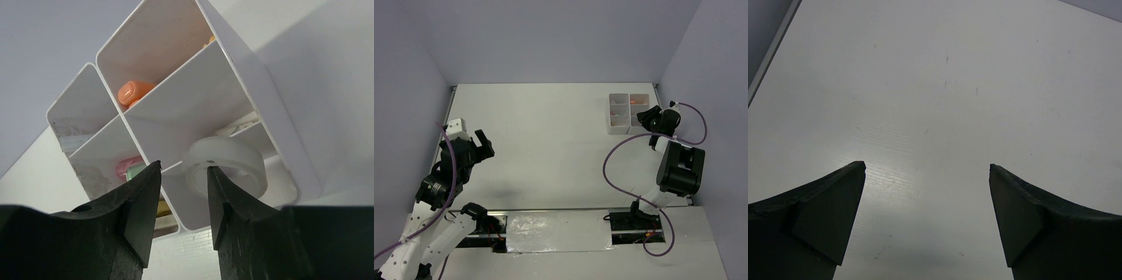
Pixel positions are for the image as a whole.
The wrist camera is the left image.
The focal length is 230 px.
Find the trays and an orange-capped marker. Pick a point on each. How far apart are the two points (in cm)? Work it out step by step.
Trays: at (175, 76), depth ≈ 15.5 cm
Orange-capped marker: at (134, 92), depth ≈ 17.2 cm
Offset across the image ≈ 3.3 cm
Depth offset = 17.2 - 15.5 = 1.7 cm
Distance = √(offset across the image² + depth offset²) = √(3.3² + 1.7²) = 3.7 cm
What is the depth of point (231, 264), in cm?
6.9
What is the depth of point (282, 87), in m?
0.22
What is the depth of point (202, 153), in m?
0.14
